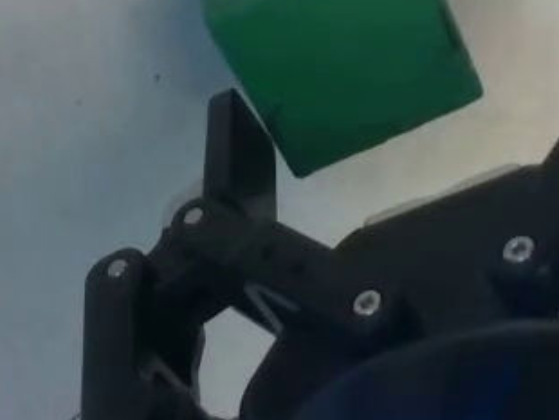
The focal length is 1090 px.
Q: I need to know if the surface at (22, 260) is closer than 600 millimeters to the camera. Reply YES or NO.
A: YES
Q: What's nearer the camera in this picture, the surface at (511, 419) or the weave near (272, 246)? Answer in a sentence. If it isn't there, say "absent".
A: absent
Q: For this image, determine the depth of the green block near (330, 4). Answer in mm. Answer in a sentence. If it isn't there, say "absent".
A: The green block near (330, 4) sits about 235 millimeters away.
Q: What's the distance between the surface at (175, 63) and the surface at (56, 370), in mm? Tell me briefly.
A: About 125 millimeters, straight-line.
